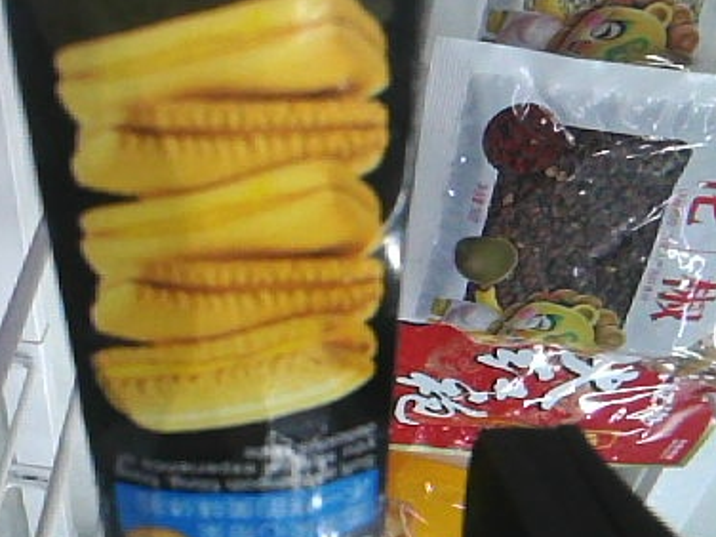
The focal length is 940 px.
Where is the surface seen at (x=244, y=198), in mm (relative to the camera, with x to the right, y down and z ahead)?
(-10, -6, 83)

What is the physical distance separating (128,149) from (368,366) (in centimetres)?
3.4

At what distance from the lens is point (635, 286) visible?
38.6 cm

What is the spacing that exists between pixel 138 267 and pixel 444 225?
0.29 m

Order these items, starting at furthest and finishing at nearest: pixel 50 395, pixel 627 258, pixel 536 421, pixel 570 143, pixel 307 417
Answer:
1. pixel 50 395
2. pixel 536 421
3. pixel 627 258
4. pixel 570 143
5. pixel 307 417

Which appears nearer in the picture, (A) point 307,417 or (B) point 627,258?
(A) point 307,417

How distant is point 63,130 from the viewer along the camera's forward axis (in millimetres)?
79

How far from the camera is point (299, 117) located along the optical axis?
8.0cm

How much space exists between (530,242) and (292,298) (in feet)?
0.96

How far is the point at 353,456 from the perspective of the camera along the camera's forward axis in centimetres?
10.2

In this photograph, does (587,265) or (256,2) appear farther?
(587,265)

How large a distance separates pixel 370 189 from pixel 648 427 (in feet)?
1.57

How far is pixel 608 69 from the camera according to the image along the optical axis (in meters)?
0.34

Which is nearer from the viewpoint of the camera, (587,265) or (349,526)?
(349,526)

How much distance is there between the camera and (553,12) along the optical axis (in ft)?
1.14

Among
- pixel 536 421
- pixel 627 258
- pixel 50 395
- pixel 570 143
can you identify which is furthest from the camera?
pixel 50 395

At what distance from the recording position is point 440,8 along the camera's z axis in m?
0.36

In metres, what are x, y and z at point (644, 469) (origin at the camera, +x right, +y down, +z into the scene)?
(0.171, 0.122, 0.602)

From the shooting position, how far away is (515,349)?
0.48 m

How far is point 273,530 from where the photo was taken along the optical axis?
0.344ft

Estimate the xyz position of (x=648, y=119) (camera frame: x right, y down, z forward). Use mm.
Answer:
(100, -52, 343)

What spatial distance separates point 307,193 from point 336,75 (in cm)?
1.1
